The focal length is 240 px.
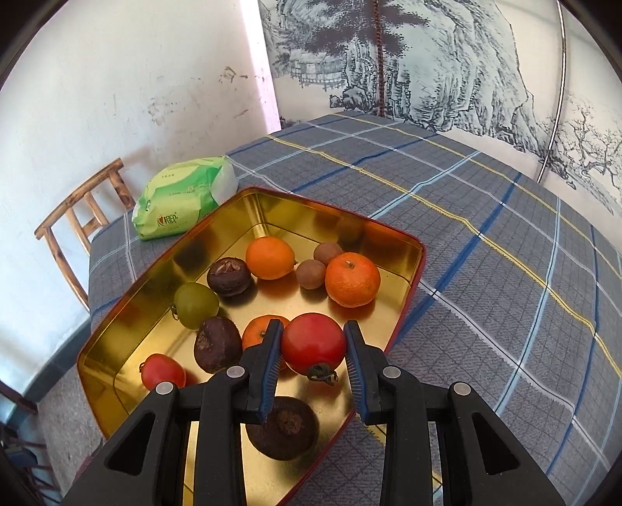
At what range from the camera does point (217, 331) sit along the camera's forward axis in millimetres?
143

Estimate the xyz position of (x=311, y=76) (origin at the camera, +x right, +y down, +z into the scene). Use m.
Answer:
(0.001, -0.649, 0.647)

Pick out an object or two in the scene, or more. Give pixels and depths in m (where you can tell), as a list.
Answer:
- wooden chair (79, 192)
- green tissue pack (182, 198): 0.234 m
- larger red tomato (313, 343): 0.099 m
- green fruit (195, 299): 0.160 m
- small red tomato (162, 371): 0.128 m

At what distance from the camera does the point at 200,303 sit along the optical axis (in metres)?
0.161

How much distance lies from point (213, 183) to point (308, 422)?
24.3 centimetres

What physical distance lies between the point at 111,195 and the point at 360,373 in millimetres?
996

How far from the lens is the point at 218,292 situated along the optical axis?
0.606 feet

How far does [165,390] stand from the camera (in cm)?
6.2

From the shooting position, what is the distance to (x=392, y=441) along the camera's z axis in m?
0.048

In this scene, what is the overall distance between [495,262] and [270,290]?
0.224 meters

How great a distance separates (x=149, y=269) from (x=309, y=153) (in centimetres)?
31.3

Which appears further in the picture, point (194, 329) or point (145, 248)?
point (145, 248)

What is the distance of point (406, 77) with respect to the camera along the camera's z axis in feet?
1.518

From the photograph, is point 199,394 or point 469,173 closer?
point 199,394

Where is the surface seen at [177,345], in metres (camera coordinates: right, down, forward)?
(-0.111, 0.068, 0.168)

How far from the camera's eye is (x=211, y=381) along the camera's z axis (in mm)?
69

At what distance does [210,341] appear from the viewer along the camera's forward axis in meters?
0.140

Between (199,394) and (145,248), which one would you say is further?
(145,248)
